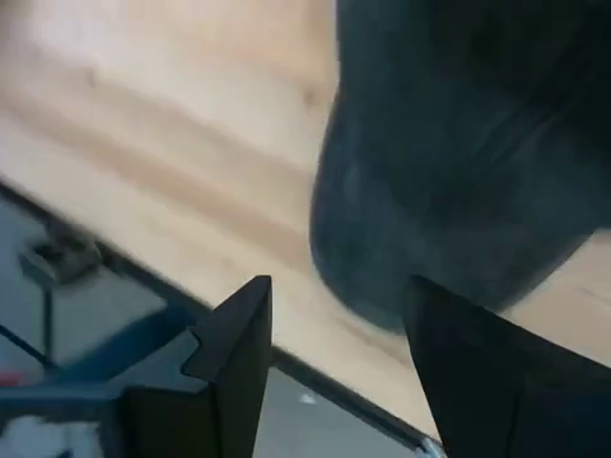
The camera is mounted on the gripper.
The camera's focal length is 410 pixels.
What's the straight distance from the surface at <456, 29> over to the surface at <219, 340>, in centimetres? Somewhere around 18.8 centimetres.
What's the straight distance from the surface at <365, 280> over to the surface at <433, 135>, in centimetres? Somewhere around 9.6 centimetres.
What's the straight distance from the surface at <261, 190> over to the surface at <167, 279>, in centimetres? Somewhere around 12.6 centimetres.
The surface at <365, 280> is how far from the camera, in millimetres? The camera is 258 millimetres from the surface at <365, 280>.
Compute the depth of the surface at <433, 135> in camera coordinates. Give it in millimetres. About 213 millimetres.
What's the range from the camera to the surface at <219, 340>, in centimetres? Depth: 6.9 centimetres.
